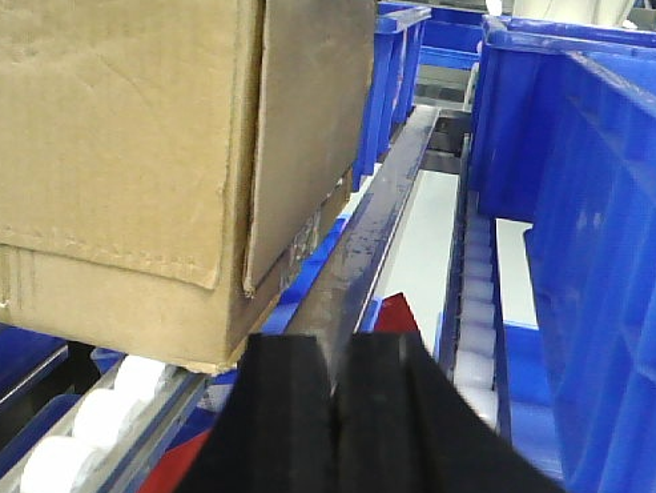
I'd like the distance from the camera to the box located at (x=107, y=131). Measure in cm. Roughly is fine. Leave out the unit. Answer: 29
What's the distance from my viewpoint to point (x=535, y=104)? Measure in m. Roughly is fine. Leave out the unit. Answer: 0.59
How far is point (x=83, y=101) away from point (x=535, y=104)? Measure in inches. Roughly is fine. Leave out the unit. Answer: 17
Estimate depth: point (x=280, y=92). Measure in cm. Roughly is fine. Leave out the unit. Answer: 31
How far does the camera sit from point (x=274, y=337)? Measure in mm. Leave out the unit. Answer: 113
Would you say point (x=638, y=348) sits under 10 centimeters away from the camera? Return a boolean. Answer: false
